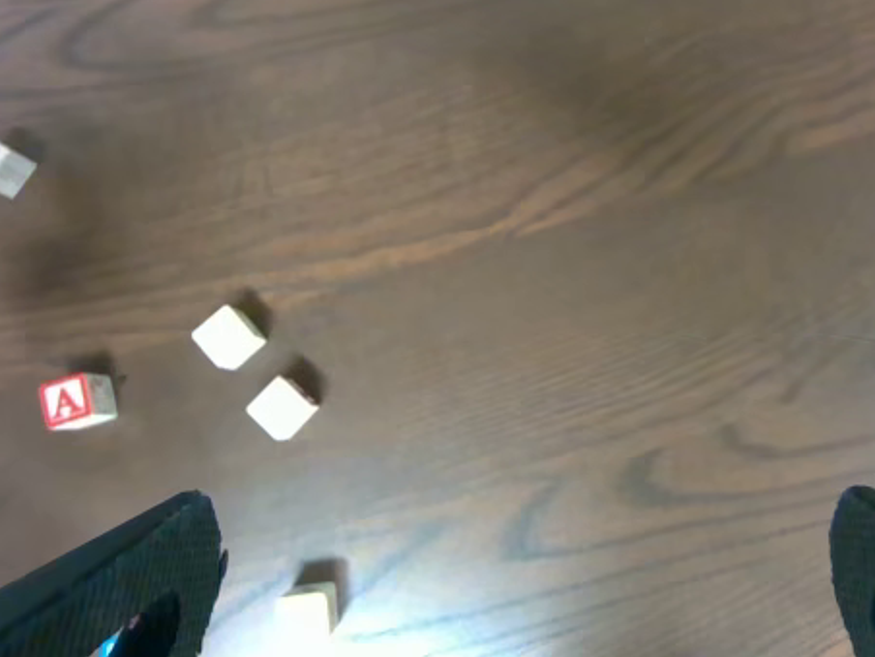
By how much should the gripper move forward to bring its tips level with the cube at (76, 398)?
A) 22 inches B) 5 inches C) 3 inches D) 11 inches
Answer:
D) 11 inches
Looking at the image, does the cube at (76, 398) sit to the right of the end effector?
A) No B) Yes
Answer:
A) No
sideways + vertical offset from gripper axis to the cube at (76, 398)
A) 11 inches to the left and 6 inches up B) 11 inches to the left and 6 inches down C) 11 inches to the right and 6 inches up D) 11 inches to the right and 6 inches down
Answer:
B) 11 inches to the left and 6 inches down
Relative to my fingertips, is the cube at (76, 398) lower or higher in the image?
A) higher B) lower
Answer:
A) higher
